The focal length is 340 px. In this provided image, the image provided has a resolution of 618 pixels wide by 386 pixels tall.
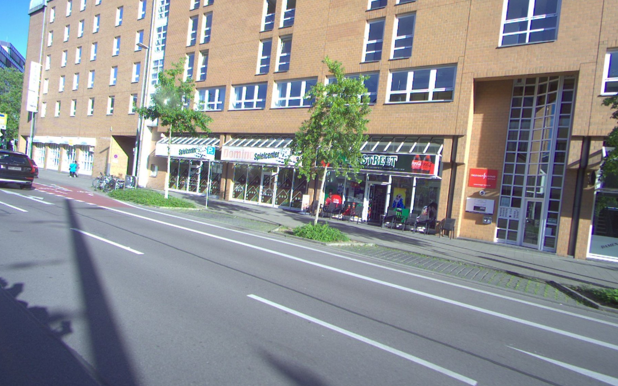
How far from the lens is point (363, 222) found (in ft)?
61.4

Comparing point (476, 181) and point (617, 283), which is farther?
point (476, 181)

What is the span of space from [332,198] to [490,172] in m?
8.43

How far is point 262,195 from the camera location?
23014mm

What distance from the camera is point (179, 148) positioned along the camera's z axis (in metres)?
26.0

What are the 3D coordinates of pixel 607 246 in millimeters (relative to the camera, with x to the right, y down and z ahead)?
(11854, 2058, 13126)

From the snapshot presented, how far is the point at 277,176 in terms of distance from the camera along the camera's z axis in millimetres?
22430

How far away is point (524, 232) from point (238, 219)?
1314cm

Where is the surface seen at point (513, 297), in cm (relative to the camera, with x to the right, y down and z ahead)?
(464, 227, 750)

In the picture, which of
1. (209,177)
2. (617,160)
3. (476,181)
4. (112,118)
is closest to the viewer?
(617,160)

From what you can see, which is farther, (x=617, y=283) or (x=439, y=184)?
(x=439, y=184)

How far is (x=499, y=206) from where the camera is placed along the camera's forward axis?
1578 centimetres

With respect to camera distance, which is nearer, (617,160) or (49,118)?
(617,160)

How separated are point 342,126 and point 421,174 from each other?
627 cm

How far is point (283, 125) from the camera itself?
2124 centimetres

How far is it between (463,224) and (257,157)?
12575 millimetres

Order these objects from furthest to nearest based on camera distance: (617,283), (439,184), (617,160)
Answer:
(439,184) > (617,283) > (617,160)

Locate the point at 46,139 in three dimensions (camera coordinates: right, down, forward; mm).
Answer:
(-31051, -6050, 40564)

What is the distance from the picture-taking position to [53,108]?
39.9m

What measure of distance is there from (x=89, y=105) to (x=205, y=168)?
576 inches

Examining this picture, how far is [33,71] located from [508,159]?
169 feet

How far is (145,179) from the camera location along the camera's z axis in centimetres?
3014

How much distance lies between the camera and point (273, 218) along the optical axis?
1747 cm
